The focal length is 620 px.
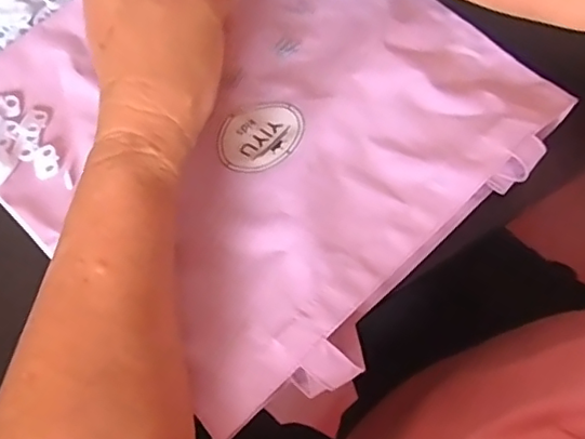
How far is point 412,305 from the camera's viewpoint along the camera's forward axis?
463 millimetres

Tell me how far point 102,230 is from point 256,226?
3.25 inches

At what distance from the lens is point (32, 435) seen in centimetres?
21.6

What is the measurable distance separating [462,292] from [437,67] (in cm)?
18.0

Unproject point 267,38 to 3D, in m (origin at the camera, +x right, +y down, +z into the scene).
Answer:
(-0.016, -0.103, 0.373)

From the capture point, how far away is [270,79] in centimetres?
35.8

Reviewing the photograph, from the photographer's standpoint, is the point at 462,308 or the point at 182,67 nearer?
the point at 182,67

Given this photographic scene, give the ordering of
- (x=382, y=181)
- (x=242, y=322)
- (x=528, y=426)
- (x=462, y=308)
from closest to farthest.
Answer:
(x=528, y=426) < (x=242, y=322) < (x=382, y=181) < (x=462, y=308)

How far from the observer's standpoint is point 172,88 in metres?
0.271

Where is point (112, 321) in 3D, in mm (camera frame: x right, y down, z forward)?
(-71, 40, 236)

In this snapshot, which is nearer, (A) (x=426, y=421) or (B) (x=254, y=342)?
(B) (x=254, y=342)

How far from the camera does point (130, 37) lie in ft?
0.891

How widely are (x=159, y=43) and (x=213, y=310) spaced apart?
0.398 ft

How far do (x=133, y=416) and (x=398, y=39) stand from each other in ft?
0.825

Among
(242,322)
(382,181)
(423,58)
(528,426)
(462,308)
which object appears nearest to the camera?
(528,426)

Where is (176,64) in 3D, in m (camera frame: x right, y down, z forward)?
(-0.051, -0.066, 0.274)

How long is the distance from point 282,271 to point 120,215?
8.4 cm

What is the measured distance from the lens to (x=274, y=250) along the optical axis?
0.982 ft

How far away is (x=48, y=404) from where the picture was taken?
22.1 cm

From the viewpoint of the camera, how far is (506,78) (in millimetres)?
364

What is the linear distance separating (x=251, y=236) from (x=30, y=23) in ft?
0.629

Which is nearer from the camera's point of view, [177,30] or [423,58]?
[177,30]

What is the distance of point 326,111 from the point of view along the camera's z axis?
13.26 inches
